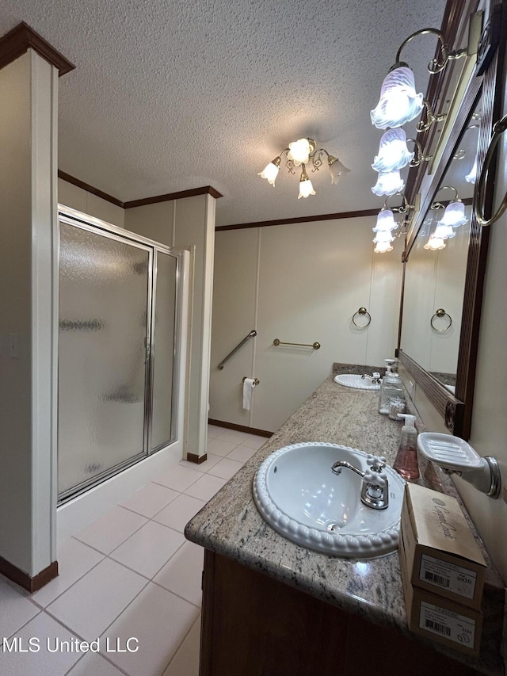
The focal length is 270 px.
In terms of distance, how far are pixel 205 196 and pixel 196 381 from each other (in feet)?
5.00

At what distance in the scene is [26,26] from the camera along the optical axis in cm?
98

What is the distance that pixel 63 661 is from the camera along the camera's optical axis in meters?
0.95

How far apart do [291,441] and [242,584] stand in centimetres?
50

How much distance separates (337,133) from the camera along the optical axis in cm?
144

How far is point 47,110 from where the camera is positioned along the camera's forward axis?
1.08m

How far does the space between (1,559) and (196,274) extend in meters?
1.97

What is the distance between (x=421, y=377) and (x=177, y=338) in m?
1.77

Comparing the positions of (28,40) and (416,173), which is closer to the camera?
(28,40)

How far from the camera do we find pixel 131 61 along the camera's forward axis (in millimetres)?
1099

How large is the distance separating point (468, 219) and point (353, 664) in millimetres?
975

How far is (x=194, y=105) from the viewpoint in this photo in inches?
51.3

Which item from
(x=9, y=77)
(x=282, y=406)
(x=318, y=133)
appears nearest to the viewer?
(x=9, y=77)

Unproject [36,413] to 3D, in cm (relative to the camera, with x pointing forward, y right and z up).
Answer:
(112, -91, -32)

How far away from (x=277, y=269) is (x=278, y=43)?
73.2 inches

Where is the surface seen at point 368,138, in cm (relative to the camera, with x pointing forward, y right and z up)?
(146, 63, 110)

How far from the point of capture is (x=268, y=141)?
1531 mm

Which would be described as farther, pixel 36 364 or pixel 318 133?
pixel 318 133

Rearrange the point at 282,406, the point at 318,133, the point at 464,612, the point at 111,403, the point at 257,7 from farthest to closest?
the point at 282,406, the point at 111,403, the point at 318,133, the point at 257,7, the point at 464,612

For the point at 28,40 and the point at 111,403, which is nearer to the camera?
the point at 28,40

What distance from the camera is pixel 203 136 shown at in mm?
1526

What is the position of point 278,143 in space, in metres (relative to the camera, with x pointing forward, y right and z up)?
(1.55, 0.14, 1.12)

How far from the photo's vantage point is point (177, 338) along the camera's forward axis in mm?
2260
